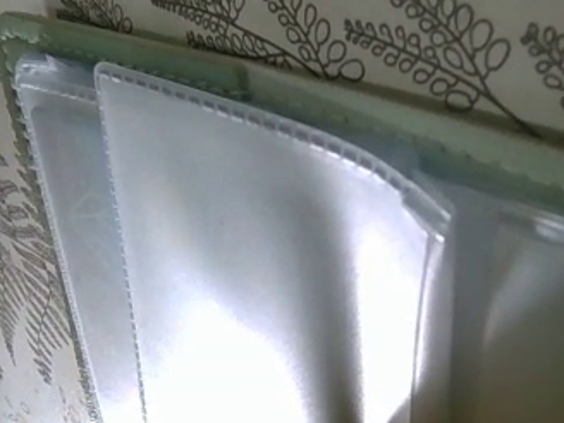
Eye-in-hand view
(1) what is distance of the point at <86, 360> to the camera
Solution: The depth of the point at <86, 360> is 6.4in.
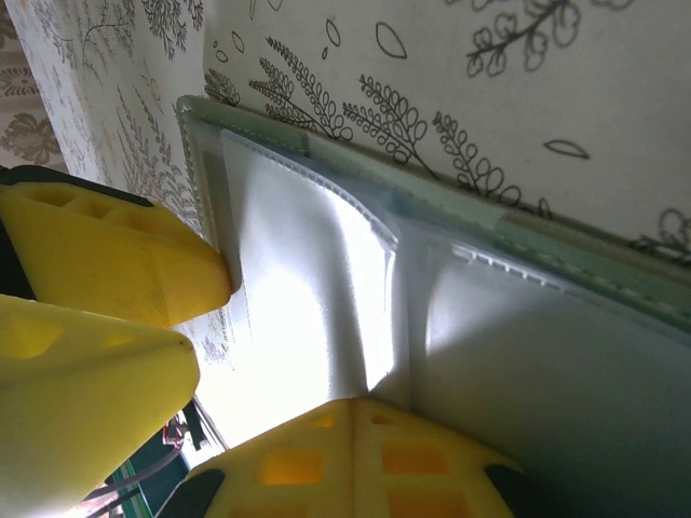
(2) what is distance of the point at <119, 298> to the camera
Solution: The depth of the point at <119, 298> is 4.8in.
